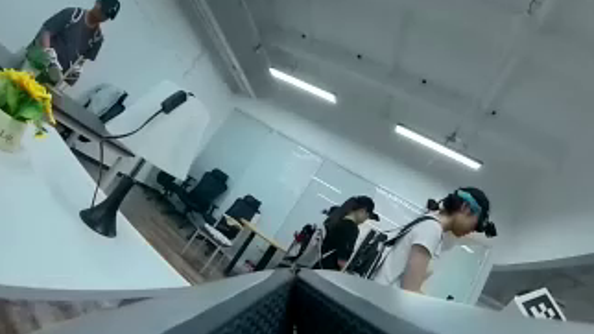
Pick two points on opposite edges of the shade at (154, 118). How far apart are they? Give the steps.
Physical size ≈ 18.5 cm
Opposite edges: (128, 102), (198, 147)
Size in pixels = √((198 − 128)² + (147 − 102)²) = 83 px
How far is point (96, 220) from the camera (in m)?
0.522
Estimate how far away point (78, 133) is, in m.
2.188
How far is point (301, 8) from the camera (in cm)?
416.0
